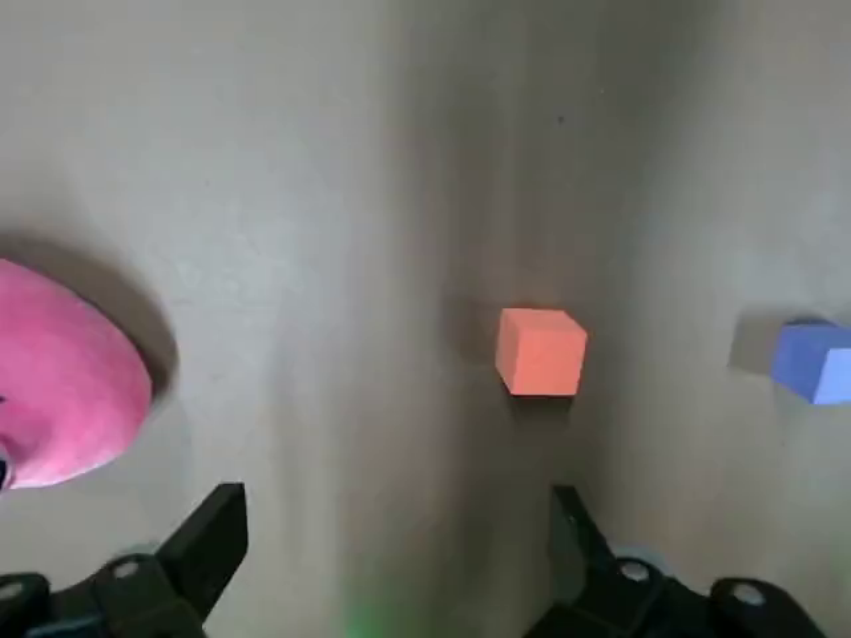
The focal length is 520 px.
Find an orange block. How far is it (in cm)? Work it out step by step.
Pixel: (541, 350)
Edges: (496, 350), (584, 355)
Apparent size = sqrt((584 - 496)^2 + (355 - 350)^2) = 88 px
Physical size ≈ 8.1 cm
Depth = focal length * physical size / apparent size = 520 * 8.1 / 88 = 47.9 cm
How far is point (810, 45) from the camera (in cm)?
43.3
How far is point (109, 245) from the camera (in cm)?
43.1
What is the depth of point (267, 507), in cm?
54.2
